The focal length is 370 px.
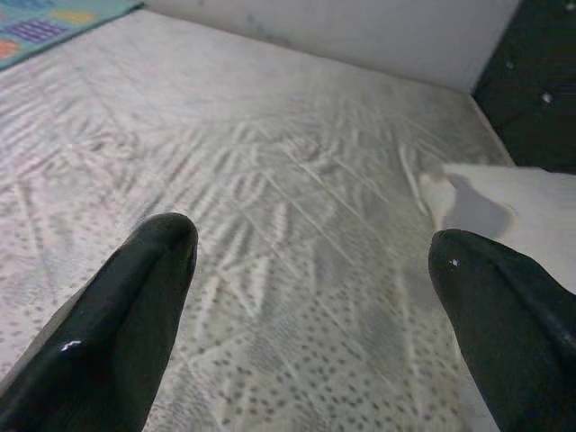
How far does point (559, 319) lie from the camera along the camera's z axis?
0.201ft

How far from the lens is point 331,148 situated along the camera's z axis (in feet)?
2.780

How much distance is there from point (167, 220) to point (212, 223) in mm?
506

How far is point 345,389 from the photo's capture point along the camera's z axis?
1.429ft

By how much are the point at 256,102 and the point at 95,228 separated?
1.790 ft

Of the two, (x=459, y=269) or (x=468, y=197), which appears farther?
(x=468, y=197)

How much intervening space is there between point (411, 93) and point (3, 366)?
1219 mm

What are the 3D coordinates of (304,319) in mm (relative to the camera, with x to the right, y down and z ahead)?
(16, 138, 496)

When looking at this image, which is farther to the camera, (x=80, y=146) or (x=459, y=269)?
(x=80, y=146)

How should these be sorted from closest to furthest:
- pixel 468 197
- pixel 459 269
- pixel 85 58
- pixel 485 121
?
pixel 459 269 → pixel 468 197 → pixel 85 58 → pixel 485 121

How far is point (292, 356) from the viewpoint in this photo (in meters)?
0.451

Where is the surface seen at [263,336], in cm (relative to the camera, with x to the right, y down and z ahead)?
(-3.8, 15.1, 46.3)

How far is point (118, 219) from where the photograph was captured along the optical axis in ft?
1.822

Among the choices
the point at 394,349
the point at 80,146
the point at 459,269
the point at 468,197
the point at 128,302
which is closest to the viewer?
the point at 128,302

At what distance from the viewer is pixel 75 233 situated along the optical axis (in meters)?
0.521

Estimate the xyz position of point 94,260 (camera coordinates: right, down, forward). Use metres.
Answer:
(-0.270, 0.059, 0.494)

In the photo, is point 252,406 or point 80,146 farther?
point 80,146

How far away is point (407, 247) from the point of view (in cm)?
65.5

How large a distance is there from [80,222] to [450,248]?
567 millimetres

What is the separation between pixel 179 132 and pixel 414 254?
52.3 cm

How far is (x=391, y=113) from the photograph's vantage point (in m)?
1.060

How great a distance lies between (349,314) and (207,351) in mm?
201

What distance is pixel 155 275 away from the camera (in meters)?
0.073
